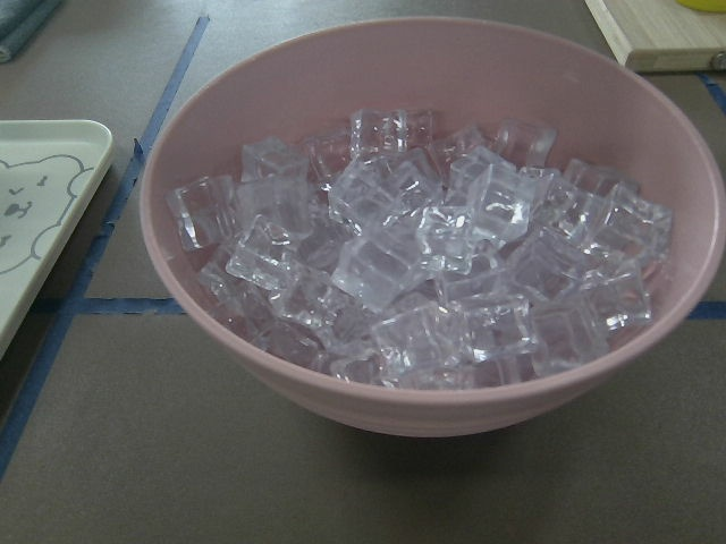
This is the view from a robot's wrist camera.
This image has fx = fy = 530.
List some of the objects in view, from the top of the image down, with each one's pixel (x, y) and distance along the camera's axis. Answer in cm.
1. wooden cutting board: [642, 35]; 39.3 cm
2. pink bowl: [465, 70]; 25.7 cm
3. clear plastic ice cube: [520, 142]; 25.4 cm
4. clear plastic ice cube: [329, 152]; 25.9 cm
5. clear plastic ice cube: [270, 156]; 23.4 cm
6. white tray: [51, 170]; 34.3 cm
7. clear plastic ice cube: [600, 180]; 22.1 cm
8. clear plastic ice cube: [500, 200]; 20.5 cm
9. clear plastic ice cube: [283, 201]; 20.7 cm
10. clear plastic ice cube: [203, 210]; 20.1 cm
11. clear plastic ice cube: [639, 228]; 19.6 cm
12. clear plastic ice cube: [263, 256]; 18.7 cm
13. clear plastic ice cube: [546, 266]; 19.6 cm
14. clear plastic ice cube: [498, 326]; 17.8 cm
15. clear plastic ice cube: [430, 336]; 17.1 cm
16. clear plastic ice cube: [571, 337]; 17.5 cm

